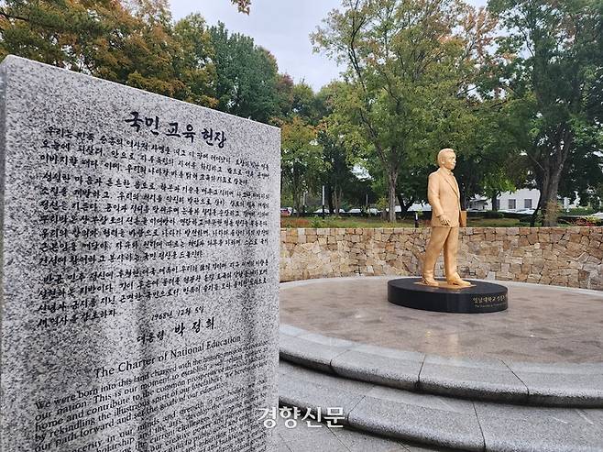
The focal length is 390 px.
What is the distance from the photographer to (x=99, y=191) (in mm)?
1712

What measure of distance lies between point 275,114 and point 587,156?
18.2 m

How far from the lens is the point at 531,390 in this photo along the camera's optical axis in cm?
326

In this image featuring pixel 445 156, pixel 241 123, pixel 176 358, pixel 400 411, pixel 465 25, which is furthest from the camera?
pixel 465 25

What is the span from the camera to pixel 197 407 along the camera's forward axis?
6.77ft

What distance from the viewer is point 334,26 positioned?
698 inches

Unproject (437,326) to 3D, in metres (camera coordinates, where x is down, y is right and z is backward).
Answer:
(1.44, 1.95, -5.58)

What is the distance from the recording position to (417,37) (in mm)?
16250

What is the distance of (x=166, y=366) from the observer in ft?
6.38

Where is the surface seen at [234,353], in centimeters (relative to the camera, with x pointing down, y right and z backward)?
(74, -39, -226)

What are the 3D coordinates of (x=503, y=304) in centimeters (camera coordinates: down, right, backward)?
(136, 349, -673)

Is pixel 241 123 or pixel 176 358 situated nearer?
pixel 176 358

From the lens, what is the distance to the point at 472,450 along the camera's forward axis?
9.12 feet

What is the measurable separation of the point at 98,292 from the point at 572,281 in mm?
12730

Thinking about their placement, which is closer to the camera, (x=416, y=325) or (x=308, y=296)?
(x=416, y=325)

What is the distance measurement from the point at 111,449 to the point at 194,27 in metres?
21.9

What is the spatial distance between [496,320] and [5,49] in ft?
45.7

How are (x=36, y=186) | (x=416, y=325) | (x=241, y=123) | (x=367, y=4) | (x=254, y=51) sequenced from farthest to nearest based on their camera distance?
(x=254, y=51), (x=367, y=4), (x=416, y=325), (x=241, y=123), (x=36, y=186)

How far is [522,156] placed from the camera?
73.5 feet

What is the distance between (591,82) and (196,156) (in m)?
20.4

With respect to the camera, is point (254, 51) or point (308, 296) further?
point (254, 51)

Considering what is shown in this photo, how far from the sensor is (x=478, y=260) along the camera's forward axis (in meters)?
11.8

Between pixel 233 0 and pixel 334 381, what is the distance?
8525mm
